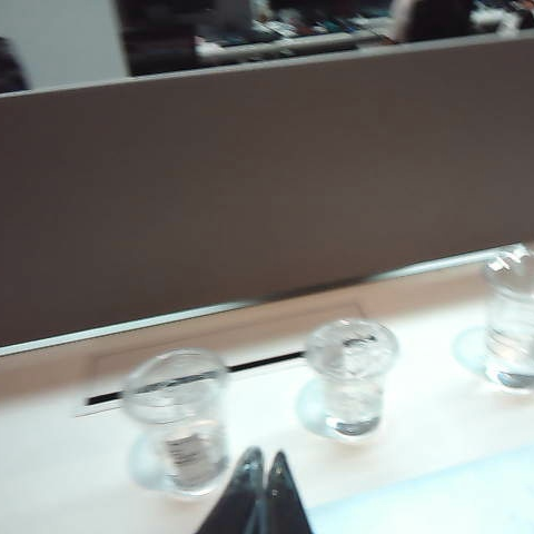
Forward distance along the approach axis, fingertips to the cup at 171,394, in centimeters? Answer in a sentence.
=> The forward distance from the fingertips along the gripper's pointing direction to the cup at 171,394 is 27.9 centimeters.
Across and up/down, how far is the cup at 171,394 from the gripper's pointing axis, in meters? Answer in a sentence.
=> The sideways and vertical offset from the gripper's axis to the cup at 171,394 is 0.124 meters left and 0.242 meters down.
